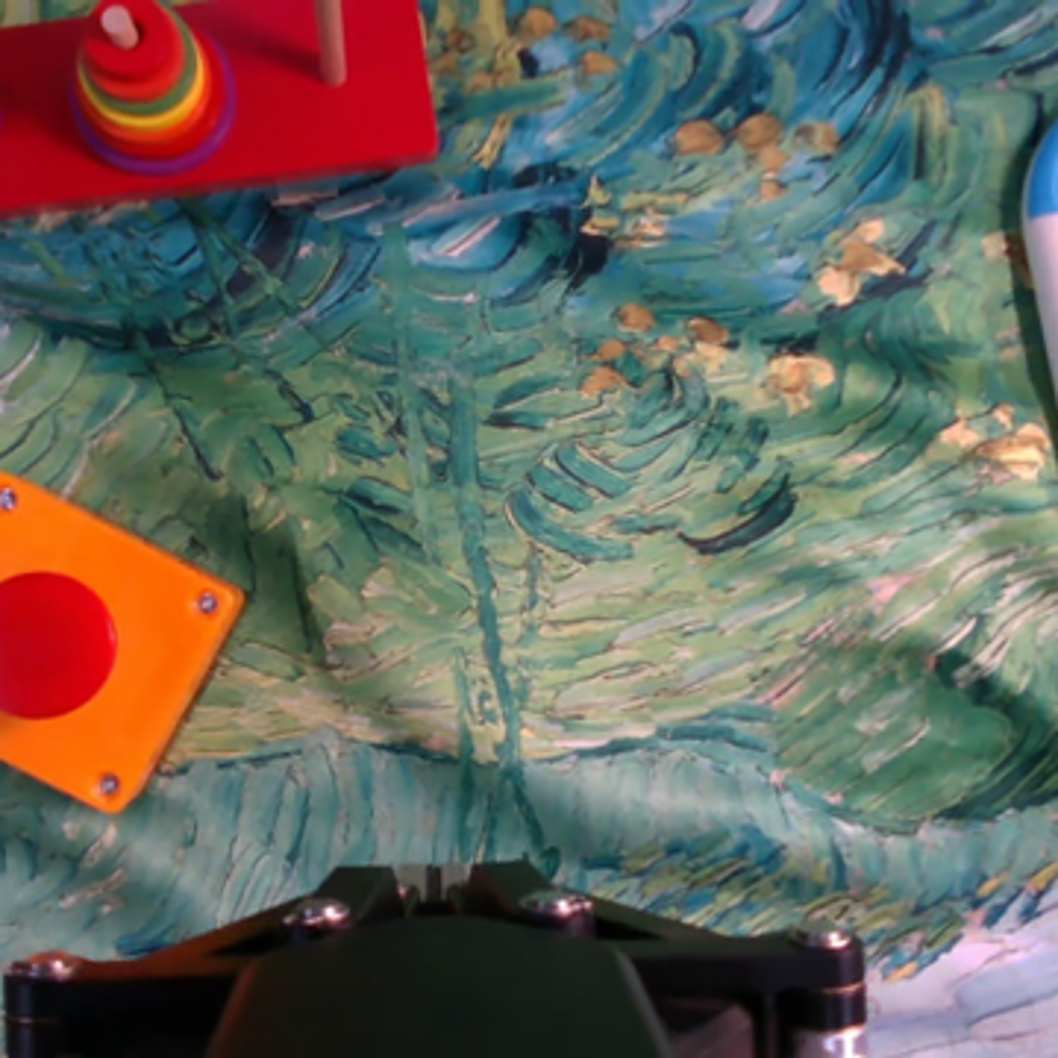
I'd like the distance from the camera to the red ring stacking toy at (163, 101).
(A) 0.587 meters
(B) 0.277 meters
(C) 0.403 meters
(C)
